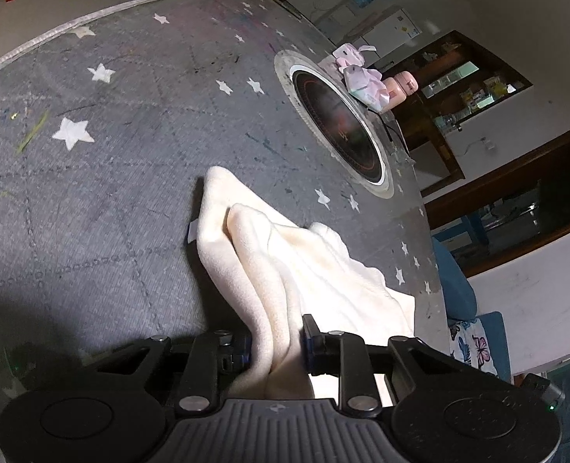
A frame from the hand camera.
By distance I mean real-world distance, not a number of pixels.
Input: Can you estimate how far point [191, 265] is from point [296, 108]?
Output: Just about 27 centimeters.
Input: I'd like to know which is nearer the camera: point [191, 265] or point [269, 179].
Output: The closer one is point [191, 265].
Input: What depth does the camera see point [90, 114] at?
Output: Its depth is about 14 centimeters.
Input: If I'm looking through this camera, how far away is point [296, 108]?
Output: 35 centimeters from the camera.
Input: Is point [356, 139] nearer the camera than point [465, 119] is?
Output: Yes
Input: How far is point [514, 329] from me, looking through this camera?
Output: I'd estimate 132 centimeters.
